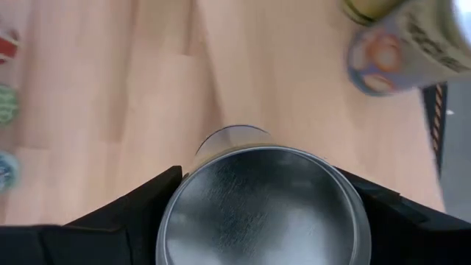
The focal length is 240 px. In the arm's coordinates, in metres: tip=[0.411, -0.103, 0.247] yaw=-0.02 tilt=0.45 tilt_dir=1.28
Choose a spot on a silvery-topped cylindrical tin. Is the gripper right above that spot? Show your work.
Silvery-topped cylindrical tin: at (266, 209)
Where the gripper would land: (256, 174)
Gap right in the image ≈ -0.003 m
Gap up in the image ≈ -0.010 m
Image right, in the arm's axes = (cos(yaw), sin(yaw)) = (cos(-0.02), sin(-0.02)) = (1.000, -0.020)
Image up, in the arm's axes = (-sin(yaw), cos(yaw)) = (0.020, 1.000)
Move = gap right · image right + gap up · image up = -0.003 · (1.000, -0.020) + (-0.010) · (0.020, 1.000) = (-0.003, -0.010) m
New position = tip + move = (0.411, -0.103) + (-0.003, -0.010) = (0.408, -0.113) m
Length of the move = √((-0.003)² + (-0.010)²) = 0.010 m
Lined up (within 0.02 m)? 0.010 < 0.02, so yes
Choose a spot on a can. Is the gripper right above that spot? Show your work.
Can: at (409, 52)
Where the gripper would land: (256, 174)
Gap right in the image ≈ 0.121 m
Gap up in the image ≈ 0.080 m
Image right, in the arm's axes = (cos(yaw), sin(yaw)) = (cos(-0.02), sin(-0.02)) = (1.000, -0.020)
Image up, in the arm's axes = (-sin(yaw), cos(yaw)) = (0.020, 1.000)
Move = gap right · image right + gap up · image up = 0.121 · (1.000, -0.020) + 0.080 · (0.020, 1.000) = (0.123, 0.078) m
New position = tip + move = (0.411, -0.103) + (0.123, 0.078) = (0.534, -0.025) m
Length of the move = √(0.123² + 0.078²) = 0.146 m
Lined up (within 0.02 m)? 0.146 ≥ 0.02, so no
